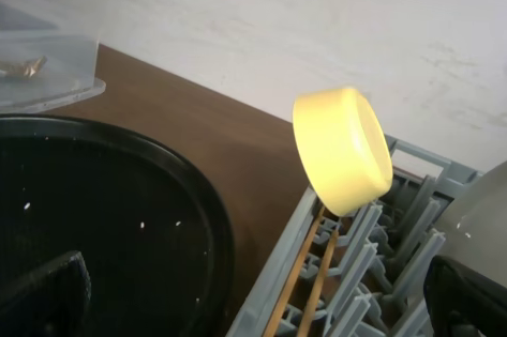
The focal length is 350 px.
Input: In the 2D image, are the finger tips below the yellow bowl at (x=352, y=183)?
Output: Yes.
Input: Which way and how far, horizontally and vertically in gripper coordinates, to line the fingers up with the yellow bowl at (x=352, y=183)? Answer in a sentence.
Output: To line the gripper up with the yellow bowl at (x=352, y=183) in its own frame, it should move 0.07m to the right and 0.05m down.
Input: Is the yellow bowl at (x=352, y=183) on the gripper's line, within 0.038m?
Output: No.
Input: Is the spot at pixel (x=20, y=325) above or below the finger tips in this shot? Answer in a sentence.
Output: The spot at pixel (x=20, y=325) appears below the finger tips in the shot.
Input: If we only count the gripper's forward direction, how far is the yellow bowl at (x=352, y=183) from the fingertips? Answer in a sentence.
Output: The remaining forward travel before the fingers are even with the yellow bowl at (x=352, y=183) is 0.13m.
